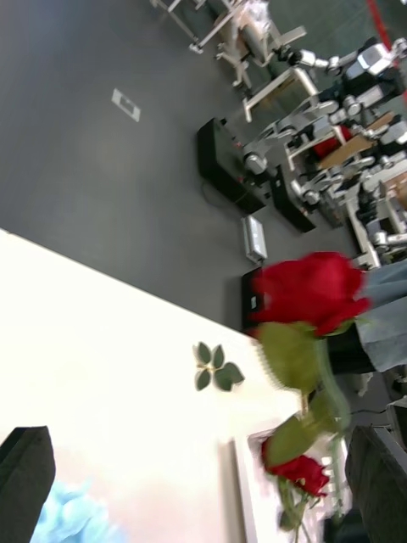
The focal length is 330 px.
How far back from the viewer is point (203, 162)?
265.6 centimetres

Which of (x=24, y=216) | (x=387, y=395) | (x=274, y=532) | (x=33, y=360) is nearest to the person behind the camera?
(x=33, y=360)

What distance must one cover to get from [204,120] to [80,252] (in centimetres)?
227.6

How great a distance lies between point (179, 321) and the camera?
64.6 cm

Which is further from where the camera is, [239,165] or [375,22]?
[375,22]

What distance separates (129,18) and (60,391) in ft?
11.093

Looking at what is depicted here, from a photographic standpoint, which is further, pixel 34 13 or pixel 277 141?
pixel 277 141

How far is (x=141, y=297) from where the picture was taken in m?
0.595

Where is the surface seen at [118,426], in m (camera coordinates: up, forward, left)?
(-0.217, 0.463, 0.117)

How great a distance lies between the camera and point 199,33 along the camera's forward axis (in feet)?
13.393

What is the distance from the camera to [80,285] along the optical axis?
0.509m

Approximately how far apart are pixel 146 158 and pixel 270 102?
13.319 ft

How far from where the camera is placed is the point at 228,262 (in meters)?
2.431

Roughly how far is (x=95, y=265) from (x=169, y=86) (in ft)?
6.925

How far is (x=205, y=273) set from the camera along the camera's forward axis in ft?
7.040

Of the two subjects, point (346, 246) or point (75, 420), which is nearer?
point (75, 420)

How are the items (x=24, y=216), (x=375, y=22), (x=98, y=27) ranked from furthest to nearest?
(x=375, y=22)
(x=98, y=27)
(x=24, y=216)

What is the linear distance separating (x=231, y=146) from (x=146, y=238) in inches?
58.34

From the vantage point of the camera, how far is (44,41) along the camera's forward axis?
72.76 inches

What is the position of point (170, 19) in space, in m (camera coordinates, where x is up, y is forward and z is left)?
(2.763, 3.604, 0.338)

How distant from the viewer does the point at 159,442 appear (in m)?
0.504

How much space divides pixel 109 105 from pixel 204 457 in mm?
2125

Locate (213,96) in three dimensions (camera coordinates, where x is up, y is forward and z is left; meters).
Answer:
(1.933, 3.639, -0.127)
